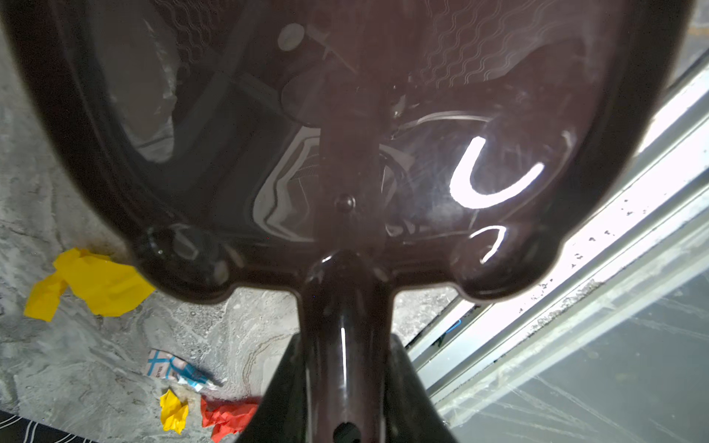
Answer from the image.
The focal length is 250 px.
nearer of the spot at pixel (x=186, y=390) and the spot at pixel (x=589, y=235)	the spot at pixel (x=589, y=235)
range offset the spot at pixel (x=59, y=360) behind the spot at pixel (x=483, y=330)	81 millimetres
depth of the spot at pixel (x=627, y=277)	146 millimetres
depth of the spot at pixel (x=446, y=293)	169 millimetres
